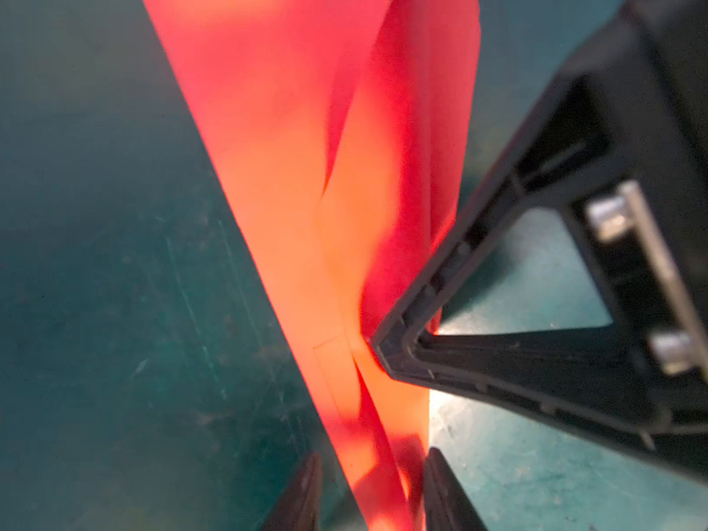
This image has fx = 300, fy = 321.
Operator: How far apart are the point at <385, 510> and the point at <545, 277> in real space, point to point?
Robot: Around 0.098 metres.
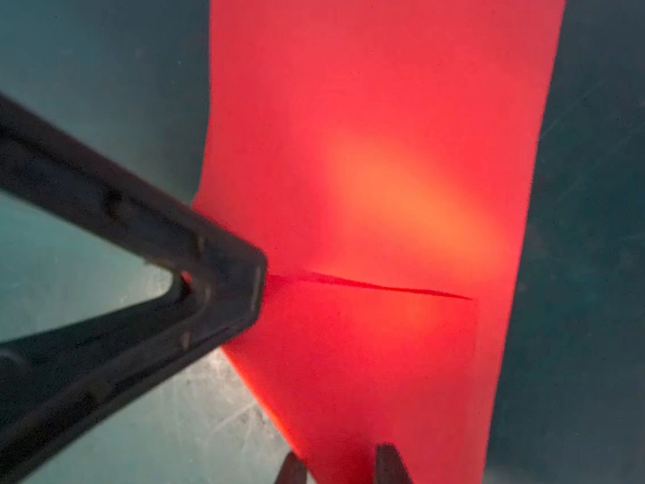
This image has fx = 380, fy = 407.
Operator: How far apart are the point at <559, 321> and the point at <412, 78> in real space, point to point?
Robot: Around 0.077 metres.
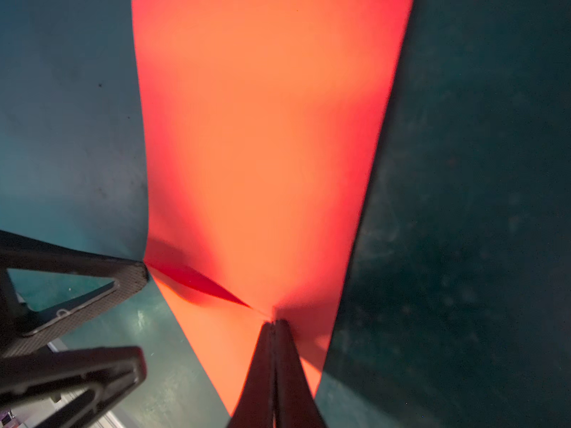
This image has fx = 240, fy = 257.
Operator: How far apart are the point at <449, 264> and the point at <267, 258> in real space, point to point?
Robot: Around 0.055 metres.
